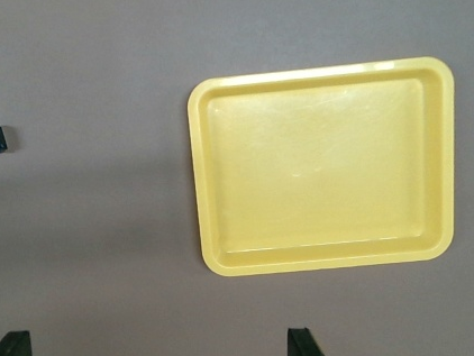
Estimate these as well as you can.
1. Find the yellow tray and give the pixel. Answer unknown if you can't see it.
(327, 166)
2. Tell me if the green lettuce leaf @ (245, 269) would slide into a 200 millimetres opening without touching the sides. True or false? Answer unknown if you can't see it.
unknown
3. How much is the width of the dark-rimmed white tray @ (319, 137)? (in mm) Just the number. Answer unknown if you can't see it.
unknown
